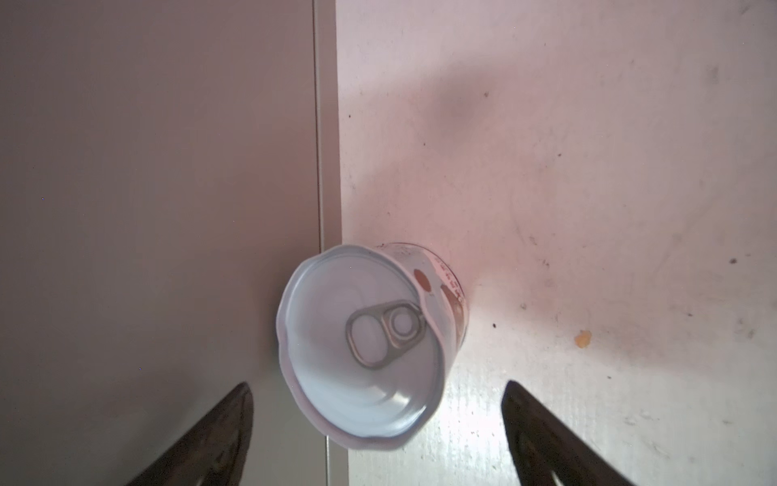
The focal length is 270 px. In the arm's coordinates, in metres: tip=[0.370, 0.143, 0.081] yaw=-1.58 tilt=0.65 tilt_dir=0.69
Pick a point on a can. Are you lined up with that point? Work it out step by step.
Can: at (373, 314)
Going straight down, the gripper lands at: (380, 386)
Offset right in the picture ≈ -0.002 m
Offset up in the picture ≈ 0.025 m
Picture right, in the arm's axes = (cos(yaw), sin(yaw)) = (cos(-1.58), sin(-1.58)) = (-0.009, -1.000)
Picture up, in the arm's axes = (-sin(yaw), cos(yaw)) = (1.000, -0.009)
Move = offset right × picture right + offset up × picture up = -0.002 × (-0.009, -1.000) + 0.025 × (1.000, -0.009) = (0.025, 0.002) m
New position = tip + move = (0.370, 0.143) + (0.025, 0.002) = (0.395, 0.145) m
Length of the move = √(0.025² + 0.002²) = 0.025 m
Lined up (within 0.02 m)? 0.025 ≥ 0.02, so no
